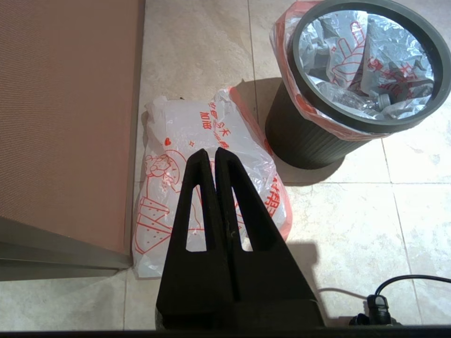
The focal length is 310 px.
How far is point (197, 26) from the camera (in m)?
0.870
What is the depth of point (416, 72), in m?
0.526
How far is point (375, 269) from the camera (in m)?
0.668
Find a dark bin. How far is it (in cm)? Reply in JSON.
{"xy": [304, 144], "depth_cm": 59.7}
